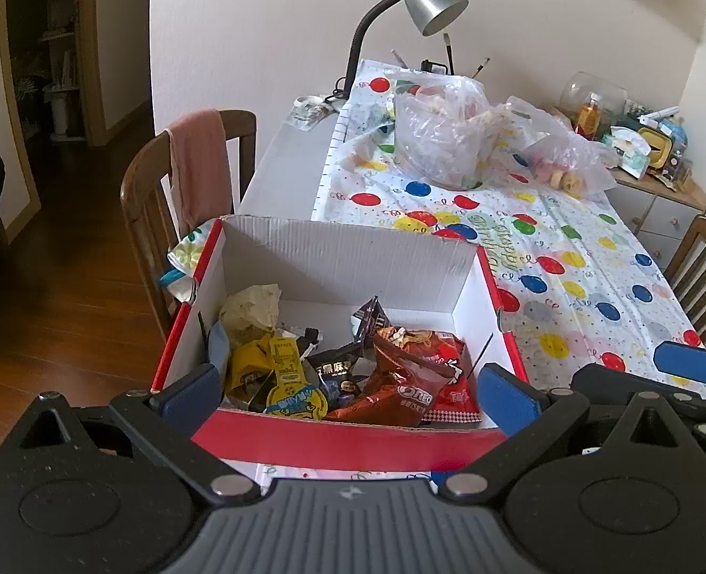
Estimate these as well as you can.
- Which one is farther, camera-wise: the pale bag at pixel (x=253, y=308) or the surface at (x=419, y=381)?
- the pale bag at pixel (x=253, y=308)
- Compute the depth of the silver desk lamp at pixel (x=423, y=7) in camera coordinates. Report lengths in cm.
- 68.3 cm
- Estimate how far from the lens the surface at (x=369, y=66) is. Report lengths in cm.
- 88.1 cm
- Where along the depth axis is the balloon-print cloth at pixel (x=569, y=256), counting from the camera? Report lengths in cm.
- 60.7 cm
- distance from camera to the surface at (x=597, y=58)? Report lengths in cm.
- 93.9 cm
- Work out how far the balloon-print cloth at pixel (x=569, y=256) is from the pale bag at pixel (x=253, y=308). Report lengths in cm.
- 52.2 cm
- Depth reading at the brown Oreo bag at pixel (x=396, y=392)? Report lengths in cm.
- 29.3 cm
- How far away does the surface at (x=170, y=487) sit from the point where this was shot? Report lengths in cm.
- 5.6 cm
